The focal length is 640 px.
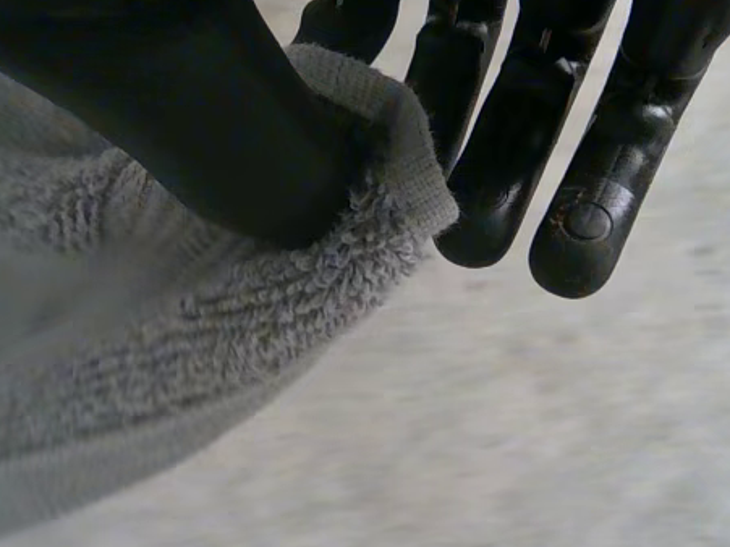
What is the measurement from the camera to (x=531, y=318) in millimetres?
636

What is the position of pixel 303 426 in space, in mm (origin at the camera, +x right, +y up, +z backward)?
(-56, -139, -579)

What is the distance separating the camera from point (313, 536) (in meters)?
0.568

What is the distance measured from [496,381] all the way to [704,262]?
0.899 feet

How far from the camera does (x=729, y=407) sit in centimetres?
66.5

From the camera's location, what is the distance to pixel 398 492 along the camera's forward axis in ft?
1.928

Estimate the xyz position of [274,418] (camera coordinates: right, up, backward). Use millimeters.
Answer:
(-81, -131, -576)

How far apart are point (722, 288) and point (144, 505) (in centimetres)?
62.0

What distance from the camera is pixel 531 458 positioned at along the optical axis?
2.025 feet

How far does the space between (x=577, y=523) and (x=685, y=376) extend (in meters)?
0.193

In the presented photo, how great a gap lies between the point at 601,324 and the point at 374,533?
1.005ft

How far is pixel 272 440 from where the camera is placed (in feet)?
1.878

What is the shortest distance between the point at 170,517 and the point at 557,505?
0.363 meters

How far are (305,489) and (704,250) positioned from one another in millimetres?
490

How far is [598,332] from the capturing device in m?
0.647

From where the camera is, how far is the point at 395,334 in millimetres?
606

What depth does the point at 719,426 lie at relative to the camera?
0.660 metres

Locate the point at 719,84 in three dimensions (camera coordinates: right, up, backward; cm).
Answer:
(40.4, 21.5, -71.6)
